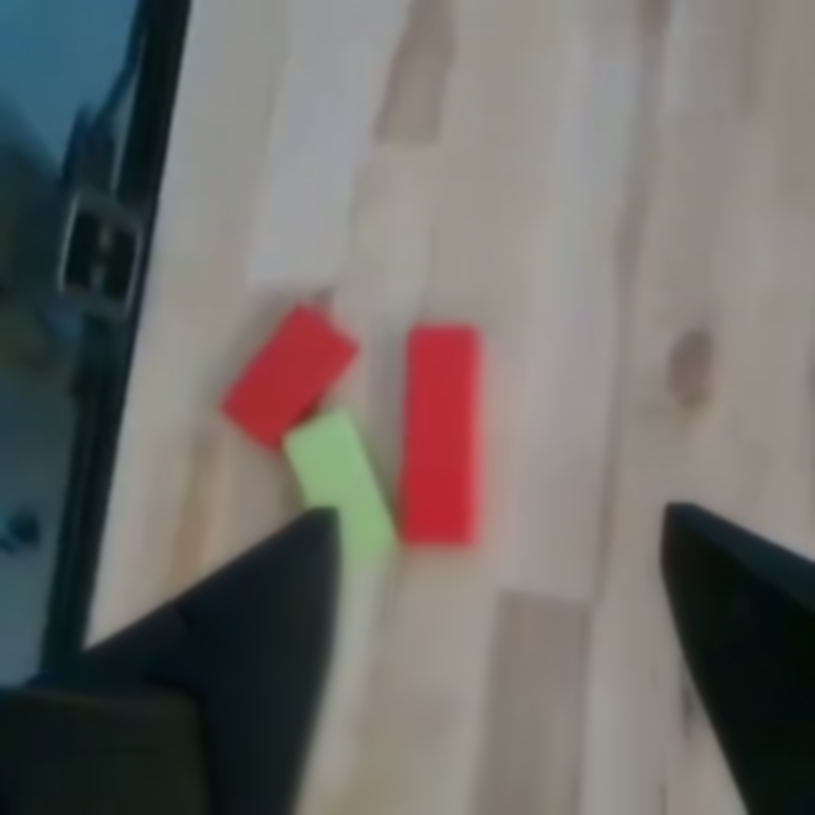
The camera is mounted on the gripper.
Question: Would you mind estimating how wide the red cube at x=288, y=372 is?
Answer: 0.036m

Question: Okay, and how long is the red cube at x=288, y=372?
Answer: 0.063m

